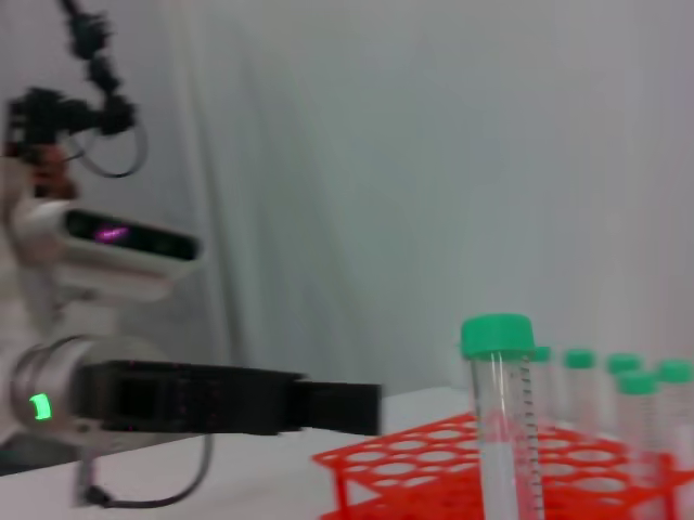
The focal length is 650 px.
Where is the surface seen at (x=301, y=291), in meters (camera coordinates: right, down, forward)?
(-0.092, 0.053, 1.150)

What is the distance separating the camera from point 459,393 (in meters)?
0.836

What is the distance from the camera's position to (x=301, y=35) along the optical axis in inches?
40.26

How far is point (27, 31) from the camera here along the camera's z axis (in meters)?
1.424

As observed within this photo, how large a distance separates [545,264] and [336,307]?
0.445m

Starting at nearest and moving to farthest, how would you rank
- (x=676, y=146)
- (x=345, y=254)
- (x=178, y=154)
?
(x=676, y=146), (x=345, y=254), (x=178, y=154)

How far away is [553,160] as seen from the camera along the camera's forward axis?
25.79 inches

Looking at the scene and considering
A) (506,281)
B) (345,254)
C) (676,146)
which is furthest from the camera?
(345,254)

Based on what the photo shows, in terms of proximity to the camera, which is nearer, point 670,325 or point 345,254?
point 670,325

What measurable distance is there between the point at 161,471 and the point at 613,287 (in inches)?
19.66

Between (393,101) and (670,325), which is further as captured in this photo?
(393,101)

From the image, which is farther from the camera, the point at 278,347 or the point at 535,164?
the point at 278,347

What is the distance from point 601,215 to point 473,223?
18.2cm

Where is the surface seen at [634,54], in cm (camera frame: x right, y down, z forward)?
(23.6, -17.4, 55.8)

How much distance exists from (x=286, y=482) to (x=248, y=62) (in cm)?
80.2

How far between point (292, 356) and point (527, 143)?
67.8 cm

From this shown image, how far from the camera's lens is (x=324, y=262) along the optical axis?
107.2cm

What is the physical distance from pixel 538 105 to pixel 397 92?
0.243 metres

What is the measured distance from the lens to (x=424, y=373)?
0.898m

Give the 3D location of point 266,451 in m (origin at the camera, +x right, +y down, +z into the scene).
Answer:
(-0.092, 0.198, 0.688)

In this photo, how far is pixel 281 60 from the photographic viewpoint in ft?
3.561

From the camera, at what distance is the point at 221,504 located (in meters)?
0.574

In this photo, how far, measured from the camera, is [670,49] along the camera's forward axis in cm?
52.8
